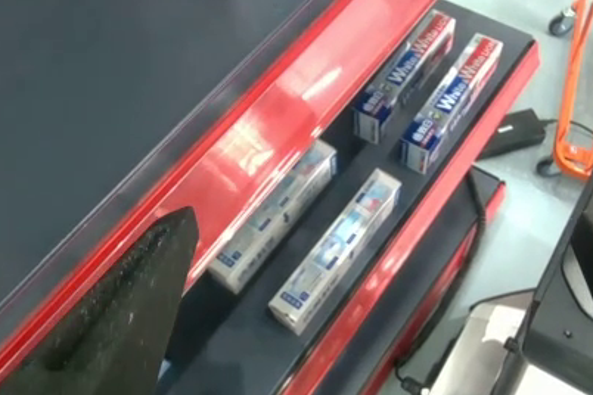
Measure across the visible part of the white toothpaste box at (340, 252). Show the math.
Actual size ≈ 4.8 cm
Edge pixels: (321, 238), (352, 261)
Apparent size = √((352 − 321)² + (261 − 238)²) = 39 px
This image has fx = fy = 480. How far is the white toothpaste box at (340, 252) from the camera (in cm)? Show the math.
Depth = focal length × actual size / apparent size = 480 × 4.8 / 39 = 59.1 cm
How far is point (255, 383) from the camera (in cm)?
58.1
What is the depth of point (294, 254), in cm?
64.8
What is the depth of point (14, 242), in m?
0.174
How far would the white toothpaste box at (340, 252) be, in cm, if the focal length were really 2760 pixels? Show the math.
Depth = focal length × actual size / apparent size = 2760 × 4.8 / 39 = 339.7 cm
